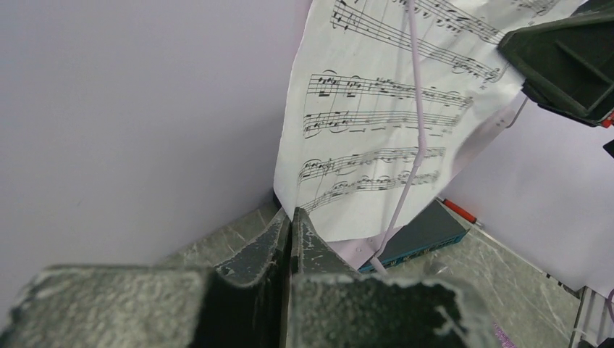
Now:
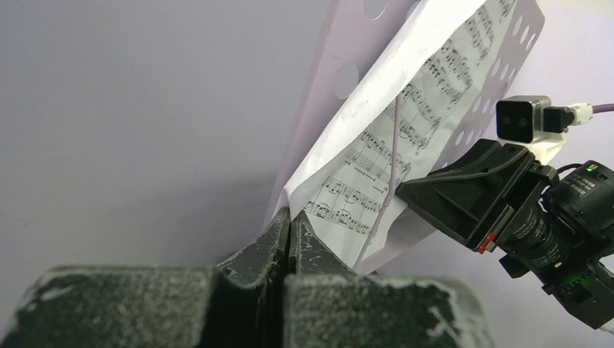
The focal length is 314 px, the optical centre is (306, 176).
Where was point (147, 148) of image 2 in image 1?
[162, 110]
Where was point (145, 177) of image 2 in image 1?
[170, 139]
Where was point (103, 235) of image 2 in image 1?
[149, 198]
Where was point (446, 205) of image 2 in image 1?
moved
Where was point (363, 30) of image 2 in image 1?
out of view
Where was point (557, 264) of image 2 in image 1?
moved
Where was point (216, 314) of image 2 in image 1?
on the gripper
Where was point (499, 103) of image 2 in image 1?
out of view
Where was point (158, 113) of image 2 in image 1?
[161, 71]
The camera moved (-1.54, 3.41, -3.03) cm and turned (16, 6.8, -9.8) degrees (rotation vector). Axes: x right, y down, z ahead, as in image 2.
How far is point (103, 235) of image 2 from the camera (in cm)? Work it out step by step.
Same point in image 1: (149, 198)
Lens distortion: small
Corrected for the turn = (149, 198) rotated by (-16, -6.8, 9.8) degrees = (80, 260)
Shift in y = 260 - 235 = 25 px
Pixels from centre = 260 - 176 = 84 px
Depth = (focal length × move down - pixels from centre × move ahead) / shift = (314 × 3.41 - 84 × (-3.03)) / 25 = (1070.74 - (-254.52)) / 25 = 1325.26 / 25 = 53.0 cm
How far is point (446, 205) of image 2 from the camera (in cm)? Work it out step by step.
Same point in image 1: it moved, so can't triangulate
Estimated depth ≈ 27.5 cm
